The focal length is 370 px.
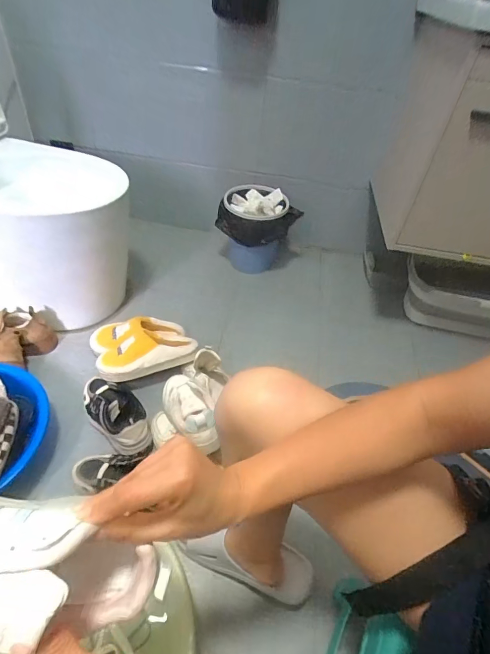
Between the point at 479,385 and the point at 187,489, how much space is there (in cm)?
25.3

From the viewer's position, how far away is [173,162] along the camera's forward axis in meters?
1.30

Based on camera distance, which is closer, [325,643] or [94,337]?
[325,643]

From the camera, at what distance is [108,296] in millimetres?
1125

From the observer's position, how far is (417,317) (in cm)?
119.9

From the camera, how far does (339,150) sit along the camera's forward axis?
1172 mm

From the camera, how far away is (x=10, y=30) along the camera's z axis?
1095 mm

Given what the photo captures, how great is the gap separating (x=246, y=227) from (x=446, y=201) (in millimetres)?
554

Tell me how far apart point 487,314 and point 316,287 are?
1.761 feet

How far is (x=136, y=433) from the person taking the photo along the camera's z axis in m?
0.80

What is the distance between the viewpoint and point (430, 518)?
39.5cm

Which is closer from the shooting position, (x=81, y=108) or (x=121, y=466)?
(x=121, y=466)

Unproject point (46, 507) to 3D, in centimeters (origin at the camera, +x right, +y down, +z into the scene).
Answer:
(-16.0, 14.6, 30.2)

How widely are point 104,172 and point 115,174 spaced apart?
0.110 feet

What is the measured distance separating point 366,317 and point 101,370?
85.2 cm

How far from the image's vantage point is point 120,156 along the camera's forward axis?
4.449 ft

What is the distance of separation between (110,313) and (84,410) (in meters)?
0.36

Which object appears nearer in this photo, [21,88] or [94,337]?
[94,337]

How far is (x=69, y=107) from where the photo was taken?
1.31m

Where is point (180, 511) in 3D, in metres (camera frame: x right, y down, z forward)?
(-0.050, 0.145, 0.292)

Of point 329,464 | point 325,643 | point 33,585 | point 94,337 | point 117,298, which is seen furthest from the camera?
point 117,298

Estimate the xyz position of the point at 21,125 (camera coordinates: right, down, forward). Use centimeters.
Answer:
(-78.9, -70.9, 131.9)

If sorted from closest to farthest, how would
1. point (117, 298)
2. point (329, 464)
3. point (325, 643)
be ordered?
1. point (329, 464)
2. point (325, 643)
3. point (117, 298)
